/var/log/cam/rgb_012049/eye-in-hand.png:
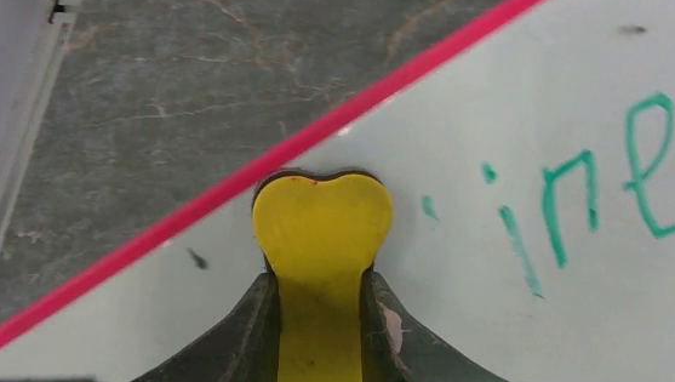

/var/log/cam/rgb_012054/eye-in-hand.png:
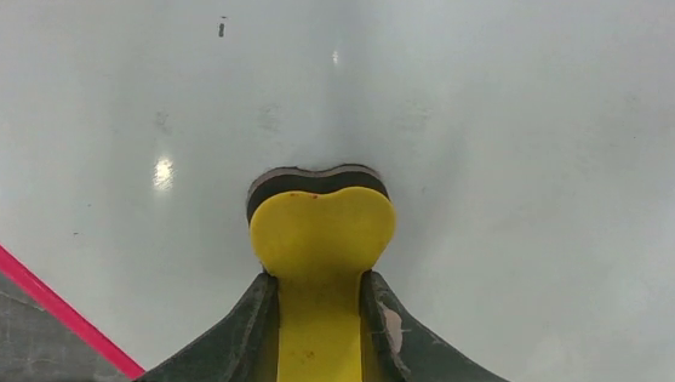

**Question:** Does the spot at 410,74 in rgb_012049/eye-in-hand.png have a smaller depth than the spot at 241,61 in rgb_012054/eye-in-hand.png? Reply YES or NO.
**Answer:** NO

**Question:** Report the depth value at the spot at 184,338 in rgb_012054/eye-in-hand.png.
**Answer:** about 16.8 cm

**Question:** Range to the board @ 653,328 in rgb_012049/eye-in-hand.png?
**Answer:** about 18.8 cm

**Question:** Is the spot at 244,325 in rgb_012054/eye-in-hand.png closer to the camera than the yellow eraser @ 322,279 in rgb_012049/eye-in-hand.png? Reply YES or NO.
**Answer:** YES

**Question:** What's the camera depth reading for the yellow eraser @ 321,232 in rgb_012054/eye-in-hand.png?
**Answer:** about 13.6 cm

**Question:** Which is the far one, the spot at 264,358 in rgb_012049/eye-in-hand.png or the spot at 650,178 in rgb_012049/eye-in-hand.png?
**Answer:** the spot at 650,178 in rgb_012049/eye-in-hand.png

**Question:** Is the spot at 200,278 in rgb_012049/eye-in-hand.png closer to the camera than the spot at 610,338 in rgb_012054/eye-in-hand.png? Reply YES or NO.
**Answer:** YES

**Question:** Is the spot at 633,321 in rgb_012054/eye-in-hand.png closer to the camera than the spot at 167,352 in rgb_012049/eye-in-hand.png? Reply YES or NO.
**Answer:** NO

